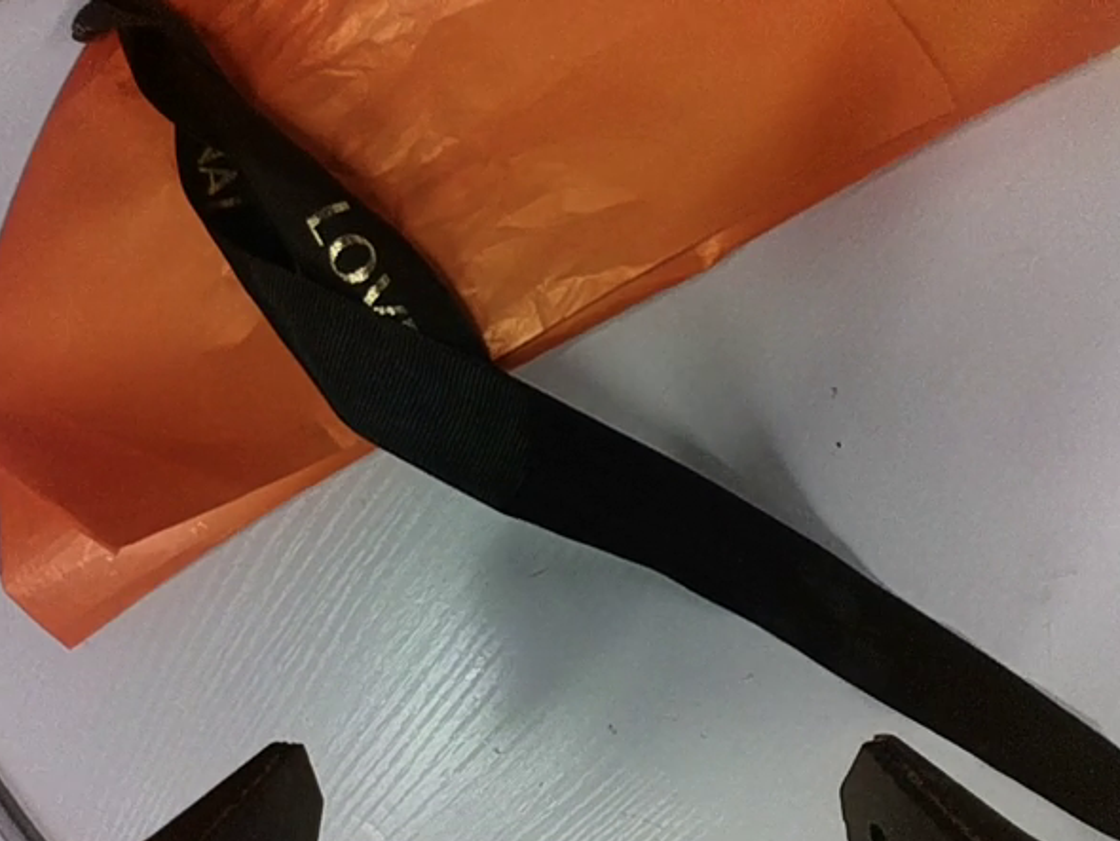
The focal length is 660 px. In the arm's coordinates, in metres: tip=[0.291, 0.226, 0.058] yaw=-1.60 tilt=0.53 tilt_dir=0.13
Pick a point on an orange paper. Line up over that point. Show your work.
Orange paper: at (576, 152)
Spot straight below the gripper: (612, 679)
Error right in the image ≈ -0.005 m
Error up in the image ≈ 0.113 m
Image right, in the arm's axes = (cos(yaw), sin(yaw)) = (cos(-1.60), sin(-1.60)) = (-0.029, -1.000)
Image up, in the arm's axes = (-sin(yaw), cos(yaw)) = (1.000, -0.029)
Move = error right × image right + error up × image up = -0.005 × (-0.029, -1.000) + 0.113 × (1.000, -0.029) = (0.113, 0.002) m
Target = tip + move = (0.291, 0.226) + (0.113, 0.002) = (0.404, 0.228) m
Distance to move = √(0.113² + 0.002²) = 0.113 m
Already lined up (within 0.02 m)? 0.113 ≥ 0.02, so no
